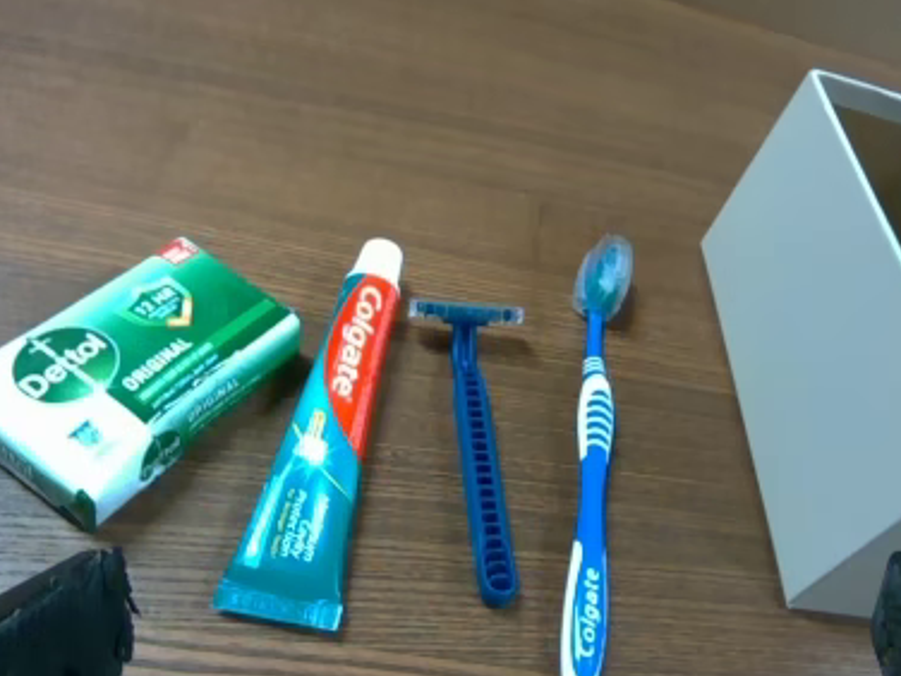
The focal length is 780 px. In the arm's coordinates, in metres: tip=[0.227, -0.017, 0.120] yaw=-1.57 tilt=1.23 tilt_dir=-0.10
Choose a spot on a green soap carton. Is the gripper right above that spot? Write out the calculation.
Green soap carton: pixel (82, 406)
Spot straight below the gripper: below the image
Offset right in the image ≈ -0.091 m
Offset up in the image ≈ 0.086 m
Image right, in the arm's axes = (cos(yaw), sin(yaw)) = (cos(-1.57), sin(-1.57)) = (0.001, -1.000)
Image up, in the arm's axes = (-sin(yaw), cos(yaw)) = (1.000, 0.001)
Move = offset right * image right + offset up * image up = -0.091 * (0.001, -1.000) + 0.086 * (1.000, 0.001) = (0.086, 0.091) m
Goal = tip + move = (0.227, -0.017) + (0.086, 0.091) = (0.313, 0.074) m
Length of the move = sqrt(0.086^2 + 0.091^2) = 0.125 m
Lined up (within 0.02 m)? 0.125 >= 0.02, so no
